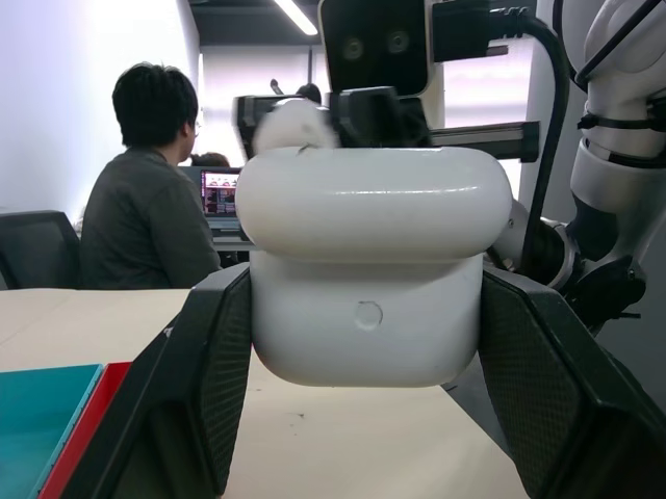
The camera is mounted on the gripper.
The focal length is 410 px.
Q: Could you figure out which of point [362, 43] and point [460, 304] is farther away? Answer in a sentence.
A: As for point [362, 43] and point [460, 304], the farther away is point [362, 43].
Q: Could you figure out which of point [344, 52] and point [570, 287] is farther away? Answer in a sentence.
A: As for point [344, 52] and point [570, 287], the farther away is point [570, 287].
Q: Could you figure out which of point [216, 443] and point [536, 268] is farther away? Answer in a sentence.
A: As for point [216, 443] and point [536, 268], the farther away is point [536, 268].
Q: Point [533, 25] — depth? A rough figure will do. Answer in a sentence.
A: From the lens, point [533, 25] is about 0.16 m away.
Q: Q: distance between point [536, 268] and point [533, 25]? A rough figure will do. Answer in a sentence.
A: Point [536, 268] and point [533, 25] sit about 0.16 m from each other.
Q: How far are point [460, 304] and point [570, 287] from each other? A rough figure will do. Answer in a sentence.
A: The segment joining point [460, 304] and point [570, 287] has a length of 0.29 m.
